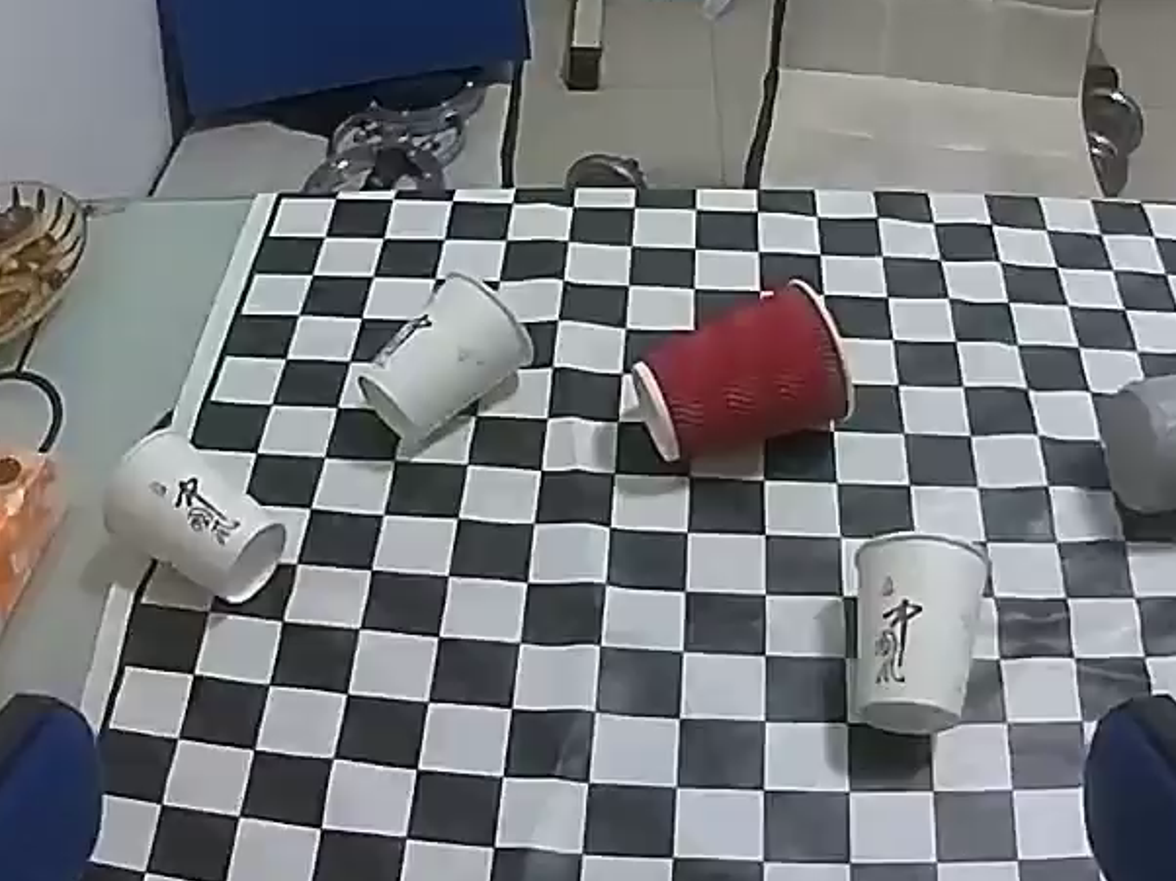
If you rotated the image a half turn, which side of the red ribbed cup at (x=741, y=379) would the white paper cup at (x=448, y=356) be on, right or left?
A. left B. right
B
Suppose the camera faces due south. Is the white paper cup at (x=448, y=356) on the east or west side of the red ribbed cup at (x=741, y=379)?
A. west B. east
B
